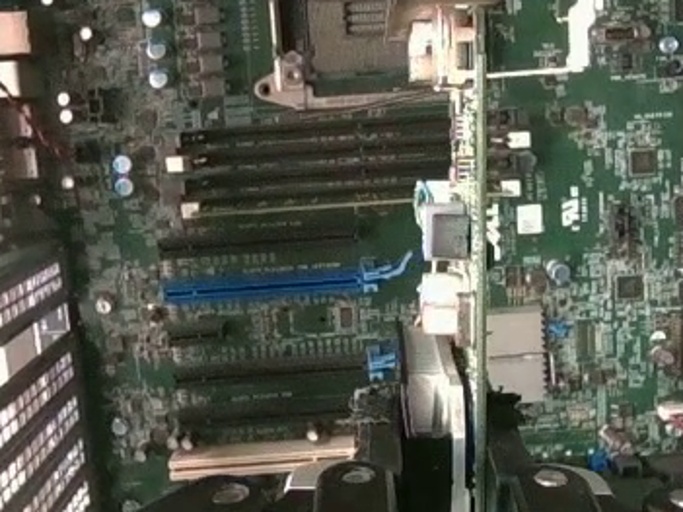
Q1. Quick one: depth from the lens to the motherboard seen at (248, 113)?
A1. I'd say 34 centimeters.

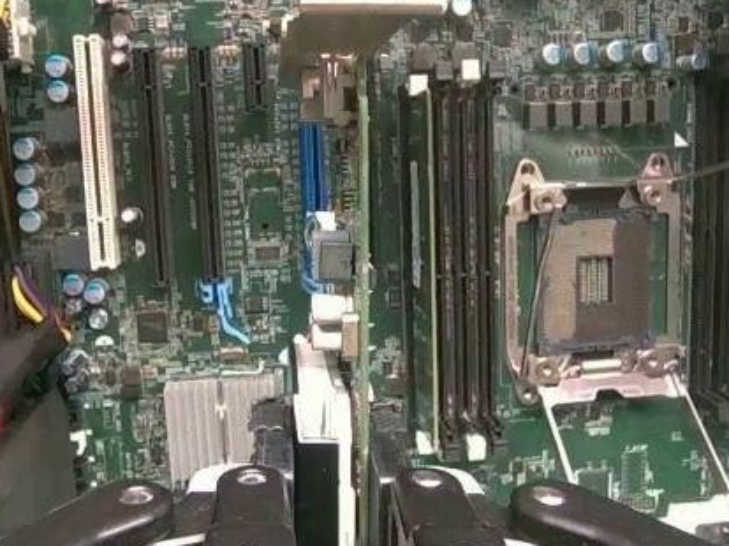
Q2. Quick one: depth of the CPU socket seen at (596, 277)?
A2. I'd say 30 centimeters.

